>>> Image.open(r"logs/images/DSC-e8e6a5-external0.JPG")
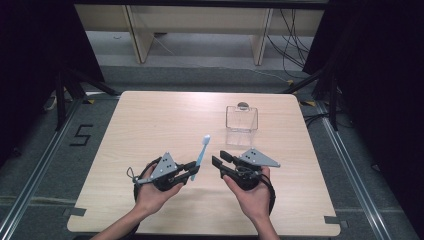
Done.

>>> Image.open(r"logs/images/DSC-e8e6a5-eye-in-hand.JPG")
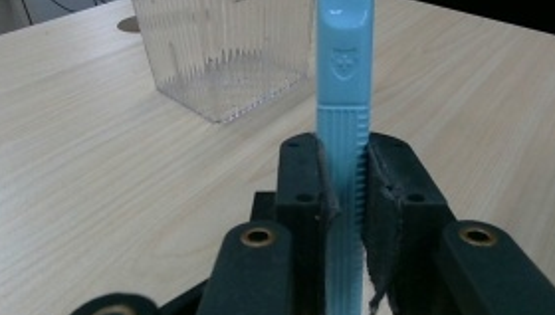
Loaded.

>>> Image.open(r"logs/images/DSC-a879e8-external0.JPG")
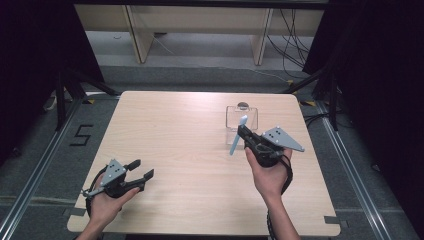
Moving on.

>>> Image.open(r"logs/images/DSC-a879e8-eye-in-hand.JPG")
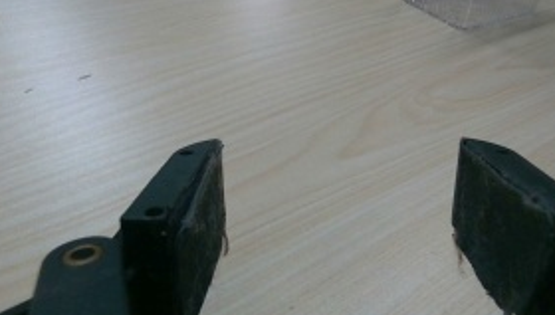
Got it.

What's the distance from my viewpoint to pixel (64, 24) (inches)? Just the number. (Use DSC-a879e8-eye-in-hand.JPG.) 13.4
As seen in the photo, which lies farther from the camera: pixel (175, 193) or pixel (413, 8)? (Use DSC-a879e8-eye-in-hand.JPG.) pixel (413, 8)
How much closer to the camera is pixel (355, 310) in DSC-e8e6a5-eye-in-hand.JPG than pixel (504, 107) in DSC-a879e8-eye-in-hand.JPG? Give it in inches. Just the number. 6.4
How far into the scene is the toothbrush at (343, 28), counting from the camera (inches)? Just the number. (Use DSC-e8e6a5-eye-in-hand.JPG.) 3.0
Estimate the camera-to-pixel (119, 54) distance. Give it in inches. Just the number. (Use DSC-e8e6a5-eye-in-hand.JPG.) 15.6
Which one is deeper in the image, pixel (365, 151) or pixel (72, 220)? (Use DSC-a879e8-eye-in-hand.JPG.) pixel (365, 151)
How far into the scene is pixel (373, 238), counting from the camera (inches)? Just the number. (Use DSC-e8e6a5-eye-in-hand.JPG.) 3.4
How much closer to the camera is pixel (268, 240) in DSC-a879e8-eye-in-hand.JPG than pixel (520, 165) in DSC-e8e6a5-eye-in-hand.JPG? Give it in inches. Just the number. 3.4
